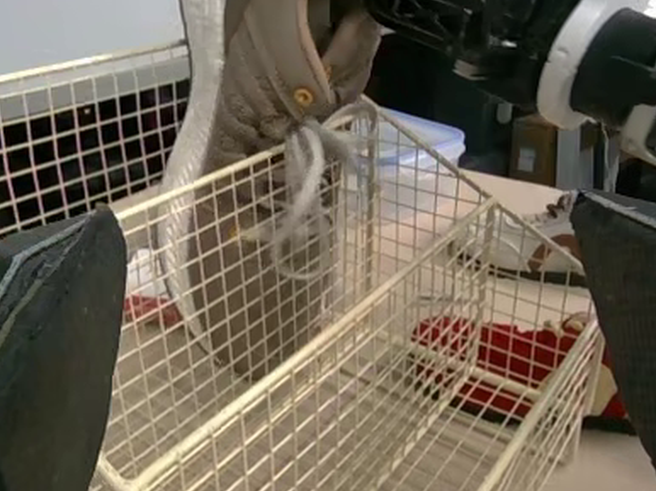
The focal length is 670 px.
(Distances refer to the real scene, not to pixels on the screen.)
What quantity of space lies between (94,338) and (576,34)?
227mm

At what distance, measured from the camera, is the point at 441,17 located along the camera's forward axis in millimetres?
271

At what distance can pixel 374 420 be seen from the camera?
1.356 ft

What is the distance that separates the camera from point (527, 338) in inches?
15.86

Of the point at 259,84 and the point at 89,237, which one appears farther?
the point at 259,84

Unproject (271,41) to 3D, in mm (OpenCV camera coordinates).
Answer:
(-23, -83, 264)

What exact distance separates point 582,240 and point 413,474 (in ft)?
0.98

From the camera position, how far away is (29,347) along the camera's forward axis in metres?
0.06

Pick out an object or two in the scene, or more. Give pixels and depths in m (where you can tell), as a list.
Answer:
- cream wire basket (378, 340)
- large sneaker (260, 33): 0.267 m

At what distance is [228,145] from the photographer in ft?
0.94

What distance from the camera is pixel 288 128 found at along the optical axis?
0.914 feet

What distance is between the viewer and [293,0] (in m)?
0.26

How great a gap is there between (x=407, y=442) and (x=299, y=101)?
219mm

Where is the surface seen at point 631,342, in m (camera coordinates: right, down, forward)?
(0.038, 0.012, 0.088)

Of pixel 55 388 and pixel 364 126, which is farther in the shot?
pixel 364 126

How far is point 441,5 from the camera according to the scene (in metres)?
0.27

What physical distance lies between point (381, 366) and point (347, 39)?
23.5 centimetres
